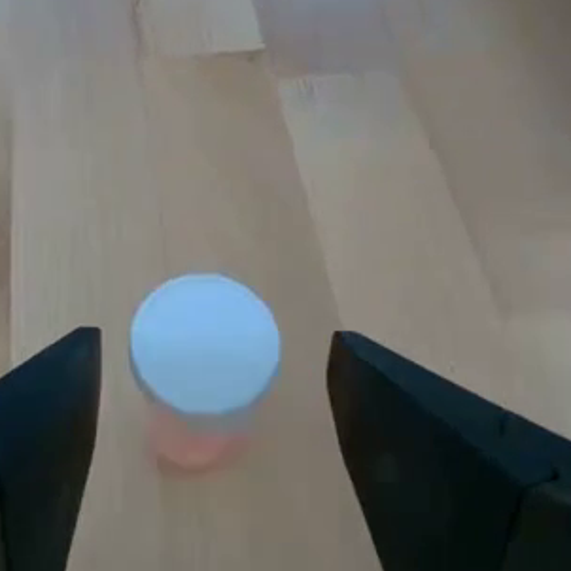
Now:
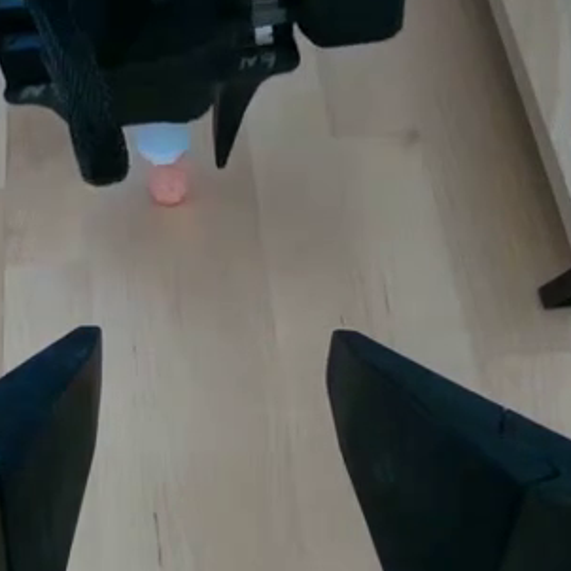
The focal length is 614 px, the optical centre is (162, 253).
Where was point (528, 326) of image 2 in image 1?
out of view
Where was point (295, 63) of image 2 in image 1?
moved
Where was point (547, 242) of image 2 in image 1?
out of view
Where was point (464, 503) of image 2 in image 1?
on the gripper
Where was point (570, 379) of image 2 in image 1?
out of view
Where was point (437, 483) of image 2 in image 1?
on the gripper
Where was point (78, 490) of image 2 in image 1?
on the gripper
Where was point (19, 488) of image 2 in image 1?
on the gripper
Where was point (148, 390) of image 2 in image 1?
out of view
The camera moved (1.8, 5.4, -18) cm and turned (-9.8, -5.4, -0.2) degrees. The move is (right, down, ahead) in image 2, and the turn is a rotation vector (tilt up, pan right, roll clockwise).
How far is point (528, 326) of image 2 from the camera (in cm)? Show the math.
Same point in image 1: out of view, so can't triangulate
Depth by eye ≈ 30.0 cm
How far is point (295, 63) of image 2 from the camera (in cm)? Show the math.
Same point in image 1: it moved, so can't triangulate
Depth by eye ≈ 22.8 cm
